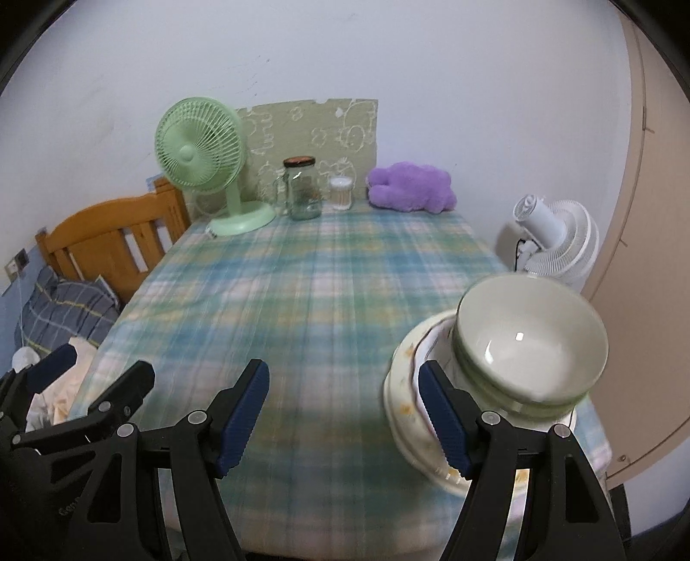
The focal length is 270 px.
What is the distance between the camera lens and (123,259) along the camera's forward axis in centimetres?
72.1

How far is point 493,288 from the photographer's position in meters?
0.193

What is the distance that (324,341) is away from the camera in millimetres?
317

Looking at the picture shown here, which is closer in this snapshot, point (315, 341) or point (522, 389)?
point (522, 389)

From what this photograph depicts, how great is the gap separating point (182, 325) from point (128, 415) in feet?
0.917

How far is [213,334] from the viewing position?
1.059 feet

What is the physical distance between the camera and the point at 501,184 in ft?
2.158

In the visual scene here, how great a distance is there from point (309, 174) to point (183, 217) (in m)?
0.420

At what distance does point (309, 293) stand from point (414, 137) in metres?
0.510

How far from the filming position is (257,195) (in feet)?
2.203

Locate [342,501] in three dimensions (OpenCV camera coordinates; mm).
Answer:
(0, 173, 175)

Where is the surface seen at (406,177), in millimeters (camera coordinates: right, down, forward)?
(153, -284, 585)

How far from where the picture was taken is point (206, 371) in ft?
0.910

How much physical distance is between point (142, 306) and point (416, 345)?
0.436 metres

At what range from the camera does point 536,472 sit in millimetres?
54

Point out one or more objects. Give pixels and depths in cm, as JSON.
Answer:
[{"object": "nested bowls", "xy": [530, 345], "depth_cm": 18.2}, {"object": "green fan", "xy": [200, 159], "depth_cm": 39.9}]

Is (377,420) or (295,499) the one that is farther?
(377,420)

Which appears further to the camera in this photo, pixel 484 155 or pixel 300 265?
pixel 484 155
